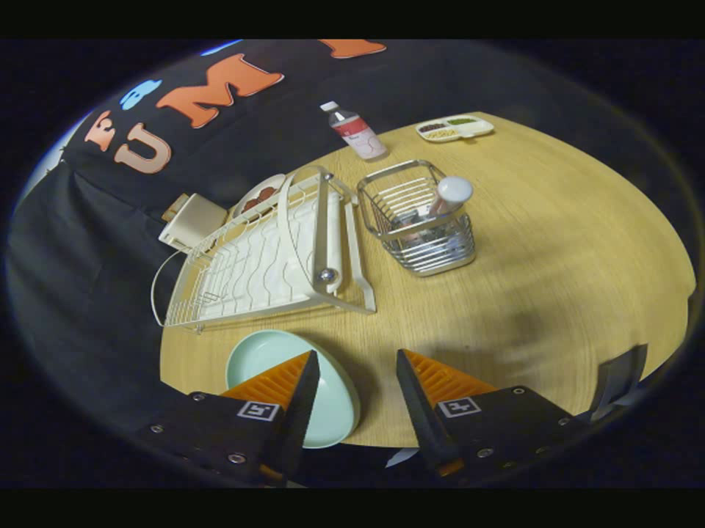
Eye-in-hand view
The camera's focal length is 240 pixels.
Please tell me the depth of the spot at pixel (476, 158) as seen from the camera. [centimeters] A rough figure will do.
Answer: Somewhere near 30cm.
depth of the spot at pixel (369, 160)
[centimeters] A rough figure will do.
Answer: I'd say 44cm.
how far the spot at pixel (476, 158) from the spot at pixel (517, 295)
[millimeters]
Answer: The distance is about 248mm.
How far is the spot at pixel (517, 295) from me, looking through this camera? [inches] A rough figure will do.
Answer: It's roughly 8in from the lens.
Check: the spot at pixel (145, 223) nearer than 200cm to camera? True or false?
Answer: True.
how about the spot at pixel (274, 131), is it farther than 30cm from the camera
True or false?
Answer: True.
